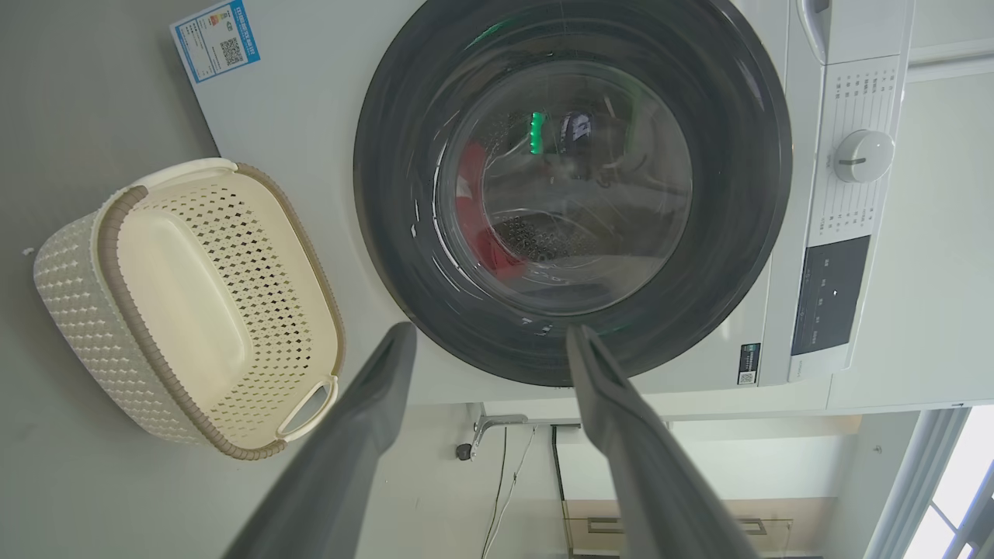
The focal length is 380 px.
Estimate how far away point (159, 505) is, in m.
0.41
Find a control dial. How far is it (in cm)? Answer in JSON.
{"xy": [863, 156], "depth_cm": 33.7}
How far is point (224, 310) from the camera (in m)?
0.49
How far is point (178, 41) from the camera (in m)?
0.42
